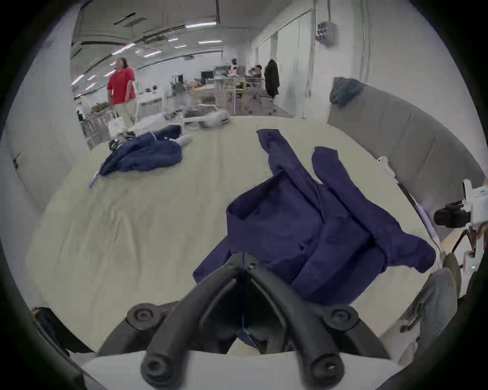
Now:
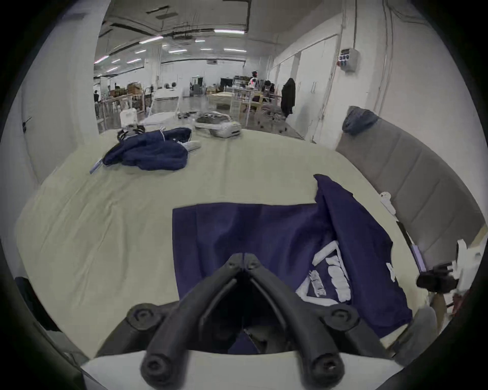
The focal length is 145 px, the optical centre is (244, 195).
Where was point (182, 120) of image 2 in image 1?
[170, 119]
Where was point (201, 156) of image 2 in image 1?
[194, 148]
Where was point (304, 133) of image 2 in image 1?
[294, 111]
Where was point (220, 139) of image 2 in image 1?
[211, 129]
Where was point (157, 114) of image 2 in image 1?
[144, 119]
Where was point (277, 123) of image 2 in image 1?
[265, 106]
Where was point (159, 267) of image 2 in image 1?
[171, 258]
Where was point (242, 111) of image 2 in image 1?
[228, 100]
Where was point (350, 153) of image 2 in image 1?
[342, 124]
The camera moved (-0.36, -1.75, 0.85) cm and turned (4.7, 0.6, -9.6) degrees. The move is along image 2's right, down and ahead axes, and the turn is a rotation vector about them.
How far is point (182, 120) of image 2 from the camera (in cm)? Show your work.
Same point in image 1: (170, 119)
Lens distortion: too large to triangulate
Estimated depth ≈ 278.8 cm
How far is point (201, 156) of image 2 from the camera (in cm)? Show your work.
Same point in image 1: (194, 148)
Lens distortion: small
With the camera's turn undone = (194, 148) rotated by (-4.7, -0.6, 9.6) degrees = (201, 153)
Parallax in y = 153 − 156 = -3 px, too small to triangulate
Estimated depth ≈ 52.0 cm
